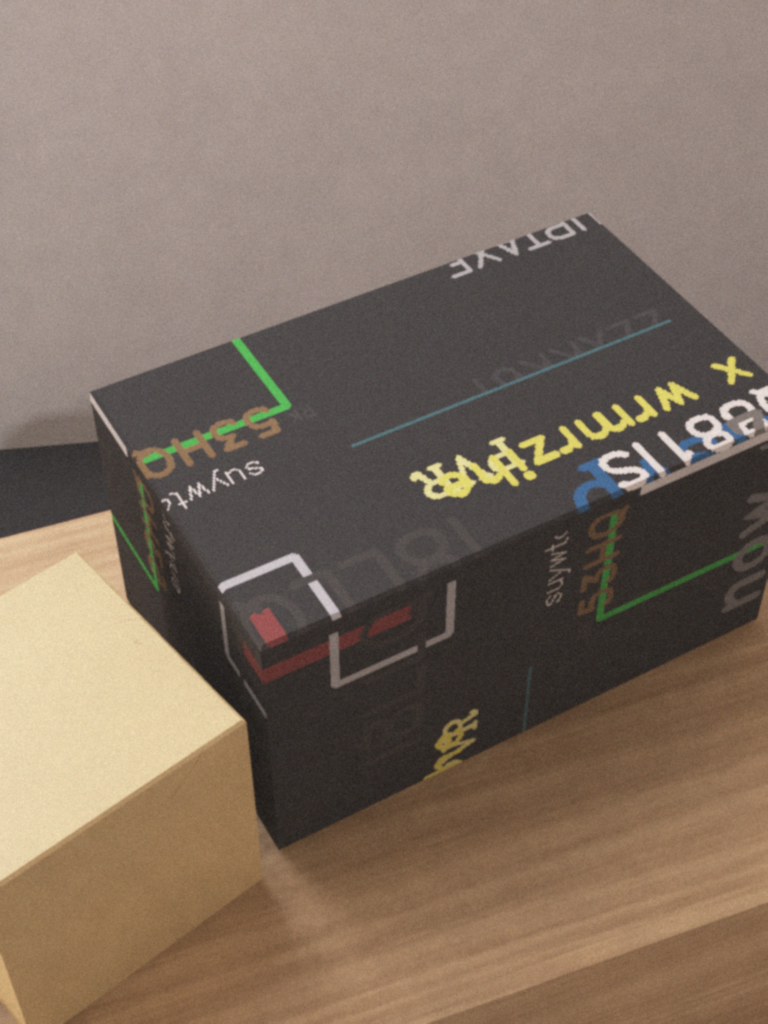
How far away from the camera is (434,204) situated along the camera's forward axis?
78.6 cm

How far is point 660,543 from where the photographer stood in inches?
13.14

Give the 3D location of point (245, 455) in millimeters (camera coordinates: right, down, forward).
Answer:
(-28, -11, 321)

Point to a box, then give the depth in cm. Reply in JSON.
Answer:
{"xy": [441, 511], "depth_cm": 31.0}

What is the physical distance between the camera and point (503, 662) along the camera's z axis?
33.2cm

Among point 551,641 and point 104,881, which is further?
point 551,641

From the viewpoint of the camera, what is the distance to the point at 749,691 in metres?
0.365

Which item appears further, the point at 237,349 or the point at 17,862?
the point at 237,349

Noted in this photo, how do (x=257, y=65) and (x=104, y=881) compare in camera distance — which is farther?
(x=257, y=65)

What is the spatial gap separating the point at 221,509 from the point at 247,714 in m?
0.041

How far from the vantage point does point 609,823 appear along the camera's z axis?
1.118 ft

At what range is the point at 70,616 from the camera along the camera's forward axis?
308 mm

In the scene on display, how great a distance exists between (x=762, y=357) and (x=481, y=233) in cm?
19.0

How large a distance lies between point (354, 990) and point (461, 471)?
0.341 ft

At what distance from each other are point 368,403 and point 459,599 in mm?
49

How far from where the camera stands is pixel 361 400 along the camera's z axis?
0.332 metres

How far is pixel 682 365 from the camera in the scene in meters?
0.339

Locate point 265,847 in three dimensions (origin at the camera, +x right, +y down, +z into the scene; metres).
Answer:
(-0.025, 0.070, 0.337)
